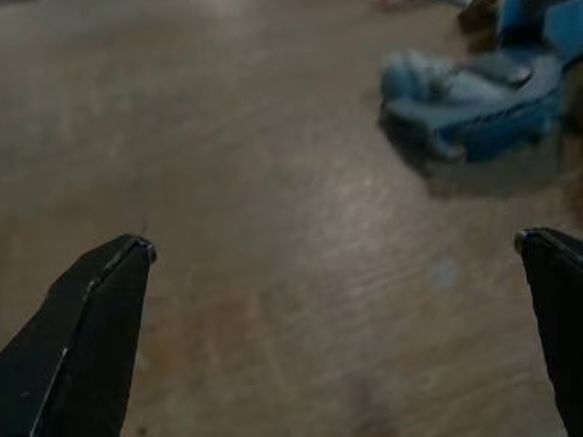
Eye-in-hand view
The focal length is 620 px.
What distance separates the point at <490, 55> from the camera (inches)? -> approximately 10 inches
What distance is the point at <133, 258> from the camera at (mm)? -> approximately 100 millimetres
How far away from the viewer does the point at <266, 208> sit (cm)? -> approximately 22 centimetres
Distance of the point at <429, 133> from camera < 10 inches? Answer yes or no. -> yes
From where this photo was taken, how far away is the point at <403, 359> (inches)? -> approximately 7 inches
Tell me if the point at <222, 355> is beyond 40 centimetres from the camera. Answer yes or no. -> no
